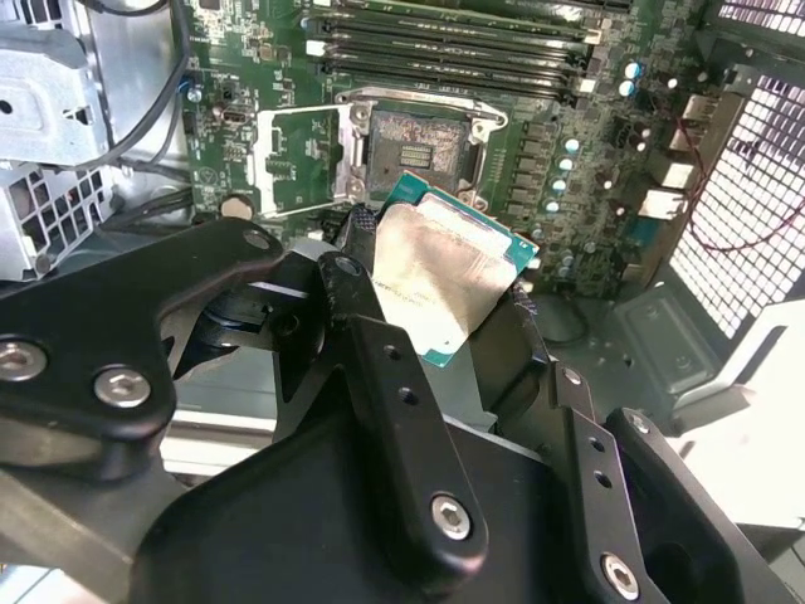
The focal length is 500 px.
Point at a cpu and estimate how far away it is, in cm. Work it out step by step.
Location: (444, 278)
Edge pixels: (377, 239), (492, 309)
Size in the image = sqrt((492 - 377)**2 + (309 - 239)**2) = 135 px
Actual size ~ 4.0 cm
Depth = focal length * actual size / size in the image = 500 * 4.0 / 135 = 14.8 cm
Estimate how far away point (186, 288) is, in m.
0.082
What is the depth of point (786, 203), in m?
0.222
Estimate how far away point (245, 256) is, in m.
0.098
